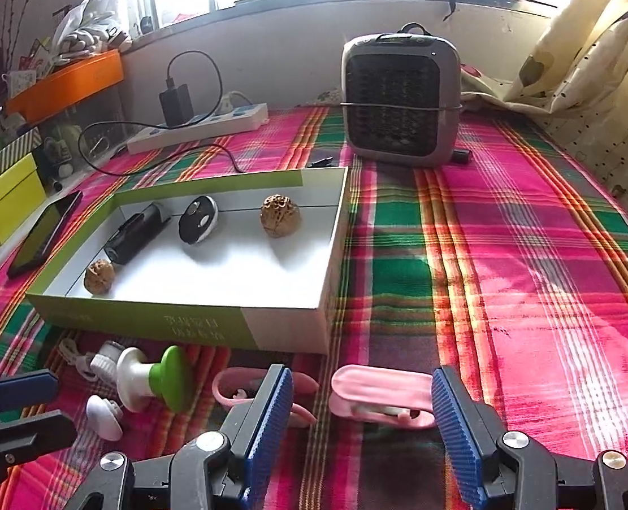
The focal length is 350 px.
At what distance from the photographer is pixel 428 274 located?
210 millimetres

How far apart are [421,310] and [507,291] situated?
58 millimetres

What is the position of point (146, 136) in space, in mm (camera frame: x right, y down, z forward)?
(-298, -210, 537)

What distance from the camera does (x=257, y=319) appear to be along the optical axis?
0.531 feet

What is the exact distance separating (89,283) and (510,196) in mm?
359

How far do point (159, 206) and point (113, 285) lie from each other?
84 mm

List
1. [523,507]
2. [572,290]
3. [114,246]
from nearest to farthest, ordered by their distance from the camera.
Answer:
[523,507] → [572,290] → [114,246]

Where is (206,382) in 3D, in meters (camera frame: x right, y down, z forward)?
(-0.059, 0.066, 0.172)

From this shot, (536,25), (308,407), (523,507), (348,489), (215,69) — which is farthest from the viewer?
(215,69)

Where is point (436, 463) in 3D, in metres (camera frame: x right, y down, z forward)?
(0.049, 0.087, 0.120)

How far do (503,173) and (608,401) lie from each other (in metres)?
0.255

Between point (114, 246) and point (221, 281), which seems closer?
point (221, 281)

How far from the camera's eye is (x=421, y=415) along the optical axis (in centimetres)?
13.4

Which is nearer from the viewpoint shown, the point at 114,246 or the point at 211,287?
the point at 211,287

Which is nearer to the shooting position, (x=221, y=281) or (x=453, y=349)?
(x=453, y=349)

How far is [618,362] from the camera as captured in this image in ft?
0.431

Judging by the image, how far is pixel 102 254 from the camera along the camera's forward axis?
0.289 m

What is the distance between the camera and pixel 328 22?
525mm

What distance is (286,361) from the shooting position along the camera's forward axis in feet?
0.576

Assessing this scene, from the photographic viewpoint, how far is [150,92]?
65.2 cm

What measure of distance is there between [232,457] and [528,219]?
0.896 feet

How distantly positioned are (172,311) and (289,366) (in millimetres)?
68

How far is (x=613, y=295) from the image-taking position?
16.8 cm
